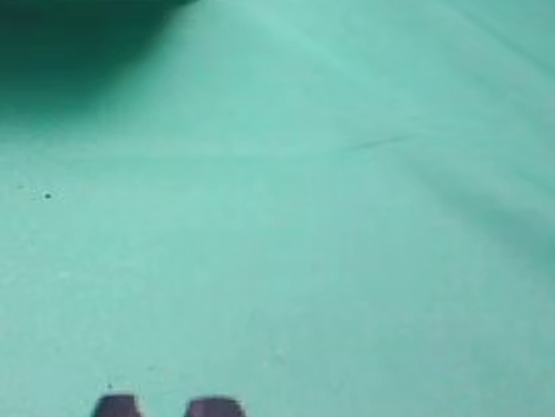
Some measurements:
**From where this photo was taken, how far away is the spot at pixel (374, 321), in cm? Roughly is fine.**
Roughly 34 cm.

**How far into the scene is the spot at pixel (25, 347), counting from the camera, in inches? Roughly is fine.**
I'd say 13 in.

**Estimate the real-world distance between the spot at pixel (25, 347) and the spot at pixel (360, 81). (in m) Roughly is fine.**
Somewhere around 0.20 m.

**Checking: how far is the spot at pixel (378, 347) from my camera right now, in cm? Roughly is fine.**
33 cm, roughly.

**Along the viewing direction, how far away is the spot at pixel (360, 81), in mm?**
The spot at pixel (360, 81) sits about 450 mm away.

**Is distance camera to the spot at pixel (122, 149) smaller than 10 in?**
no

